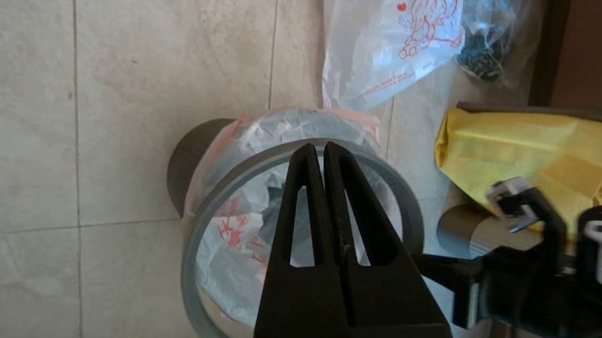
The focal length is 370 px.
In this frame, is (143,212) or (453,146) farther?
(453,146)

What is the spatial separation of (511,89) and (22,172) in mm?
1061

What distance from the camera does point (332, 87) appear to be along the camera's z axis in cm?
67.5

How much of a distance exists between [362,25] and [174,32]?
0.31 metres

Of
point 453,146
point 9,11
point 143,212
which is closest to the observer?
point 9,11

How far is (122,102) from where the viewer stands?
54.2cm

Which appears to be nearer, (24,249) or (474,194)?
(24,249)

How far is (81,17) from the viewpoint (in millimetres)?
498

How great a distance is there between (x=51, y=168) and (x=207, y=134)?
0.23 meters

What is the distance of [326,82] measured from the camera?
67.2cm

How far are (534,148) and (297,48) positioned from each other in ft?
1.65

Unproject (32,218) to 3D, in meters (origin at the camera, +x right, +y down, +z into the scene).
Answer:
(-0.386, 0.071, 0.509)

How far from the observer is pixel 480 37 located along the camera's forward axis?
0.81 m

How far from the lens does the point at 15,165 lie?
1.601ft

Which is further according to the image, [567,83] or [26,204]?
[567,83]

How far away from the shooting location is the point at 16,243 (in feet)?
1.66

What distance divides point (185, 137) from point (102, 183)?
143 millimetres

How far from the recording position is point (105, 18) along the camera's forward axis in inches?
20.23

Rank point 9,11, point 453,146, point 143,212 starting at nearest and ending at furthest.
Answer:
point 9,11, point 143,212, point 453,146

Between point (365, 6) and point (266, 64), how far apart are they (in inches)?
7.59

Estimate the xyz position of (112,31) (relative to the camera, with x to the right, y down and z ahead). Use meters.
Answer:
(-0.273, -0.199, 0.520)

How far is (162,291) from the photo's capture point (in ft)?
2.05

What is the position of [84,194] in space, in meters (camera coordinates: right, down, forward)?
(-0.325, 0.038, 0.537)
